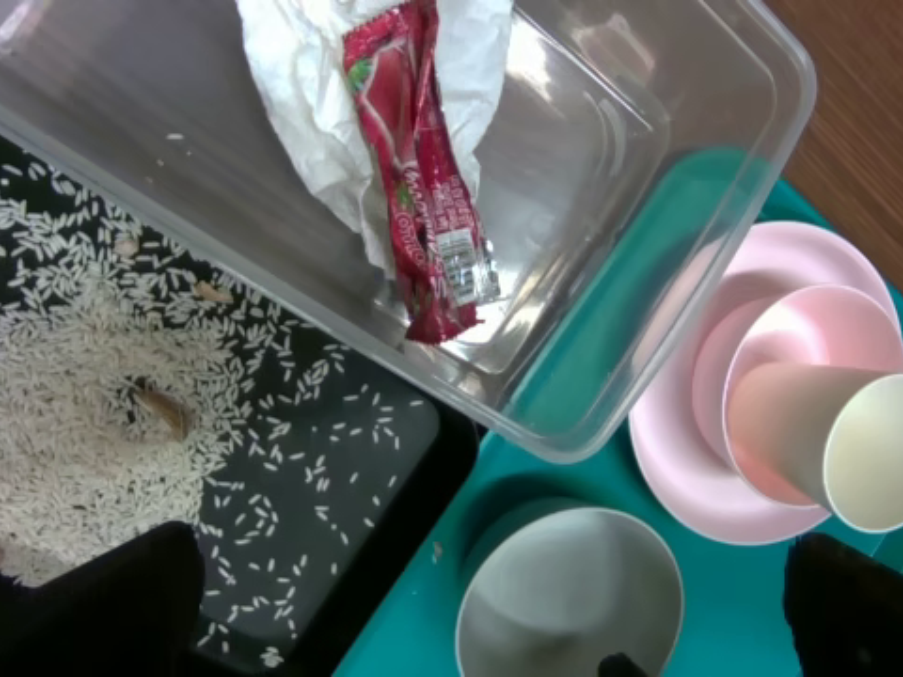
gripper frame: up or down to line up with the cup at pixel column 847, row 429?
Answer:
down
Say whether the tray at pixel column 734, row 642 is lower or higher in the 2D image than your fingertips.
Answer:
lower
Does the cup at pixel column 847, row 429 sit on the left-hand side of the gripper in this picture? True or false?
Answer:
false
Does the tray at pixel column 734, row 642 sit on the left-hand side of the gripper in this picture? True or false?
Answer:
false
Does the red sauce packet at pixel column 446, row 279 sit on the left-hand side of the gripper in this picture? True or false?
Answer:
true
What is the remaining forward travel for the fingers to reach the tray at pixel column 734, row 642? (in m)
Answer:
0.193 m
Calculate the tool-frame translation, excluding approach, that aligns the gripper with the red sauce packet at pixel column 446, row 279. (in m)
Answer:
left 0.022 m and down 0.021 m
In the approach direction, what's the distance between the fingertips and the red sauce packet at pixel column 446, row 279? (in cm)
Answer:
18.1 cm
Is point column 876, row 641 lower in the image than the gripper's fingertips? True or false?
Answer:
true
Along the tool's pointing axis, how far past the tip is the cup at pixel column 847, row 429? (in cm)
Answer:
15.8 cm
